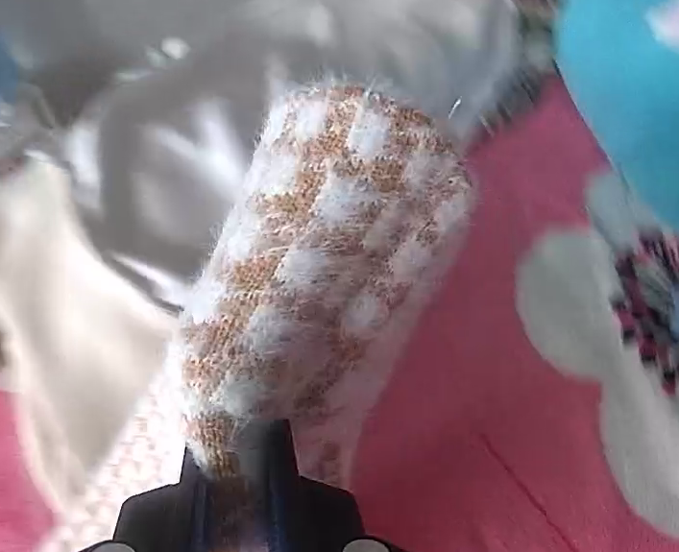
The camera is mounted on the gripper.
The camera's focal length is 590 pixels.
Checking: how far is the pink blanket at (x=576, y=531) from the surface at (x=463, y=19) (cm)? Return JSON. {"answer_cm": 37.7}
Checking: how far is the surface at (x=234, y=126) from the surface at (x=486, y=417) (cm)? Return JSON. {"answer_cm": 21.5}
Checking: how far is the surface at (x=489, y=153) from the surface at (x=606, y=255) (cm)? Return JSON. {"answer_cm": 12.9}
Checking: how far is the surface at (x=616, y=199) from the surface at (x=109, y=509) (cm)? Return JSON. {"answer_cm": 35.5}
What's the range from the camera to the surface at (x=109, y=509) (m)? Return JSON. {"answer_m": 0.160}
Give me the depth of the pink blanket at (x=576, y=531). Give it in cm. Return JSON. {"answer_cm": 22.6}
